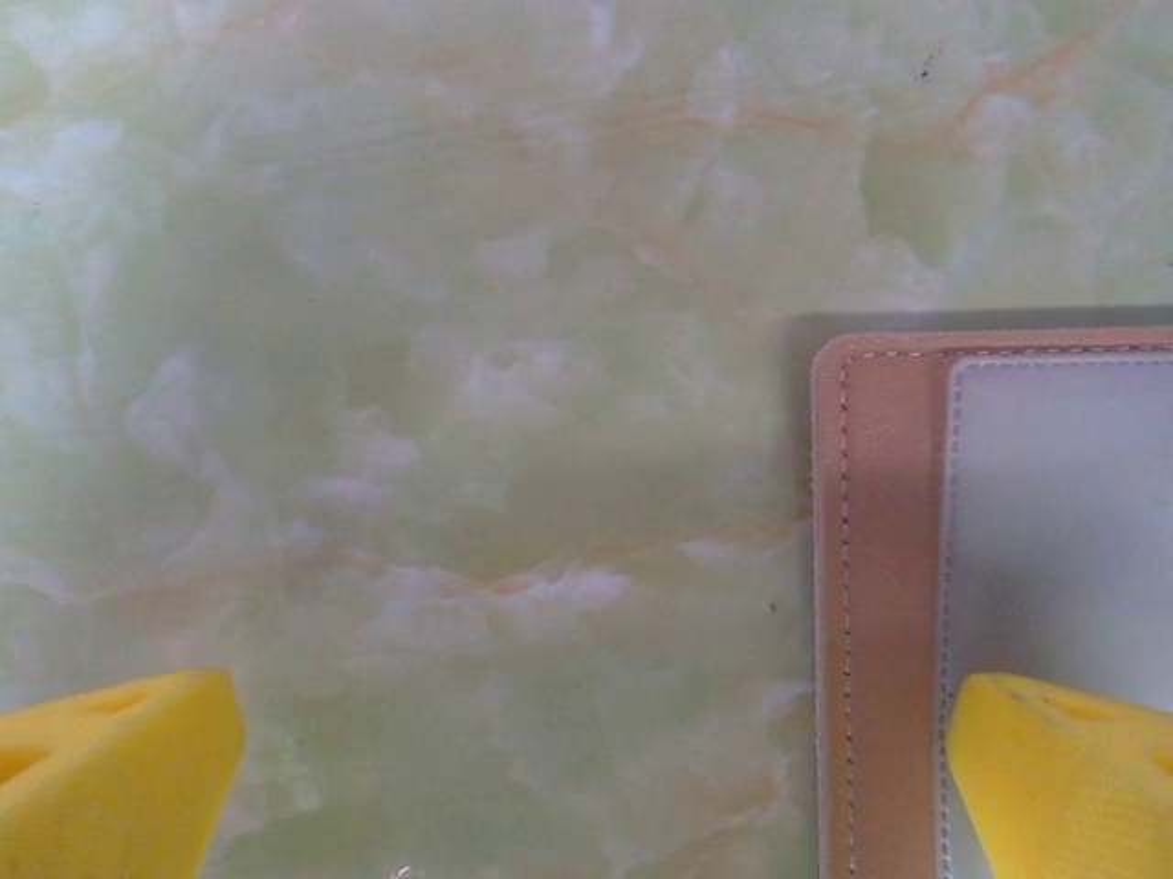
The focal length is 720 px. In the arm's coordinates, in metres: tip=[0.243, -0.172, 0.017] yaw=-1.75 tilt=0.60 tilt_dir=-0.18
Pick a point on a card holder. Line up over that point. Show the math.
Card holder: pixel (898, 420)
Spot straight below the gripper: (595, 655)
Error right in the picture ≈ 0.043 m
Error up in the picture ≈ 0.033 m
Picture right, in the arm's axes = (cos(yaw), sin(yaw)) = (cos(-1.75), sin(-1.75)) = (-0.178, -0.984)
Picture up, in the arm's axes = (-sin(yaw), cos(yaw)) = (0.984, -0.178)
Move = error right * picture right + error up * picture up = 0.043 * (-0.178, -0.984) + 0.033 * (0.984, -0.178) = (0.025, -0.048) m
Goal = tip + move = (0.243, -0.172) + (0.025, -0.048) = (0.268, -0.220) m
Distance to move = sqrt(0.025^2 + (-0.048)^2) = 0.054 m
Lined up to begin with (within 0.02 m)? 0.054 >= 0.02, so no
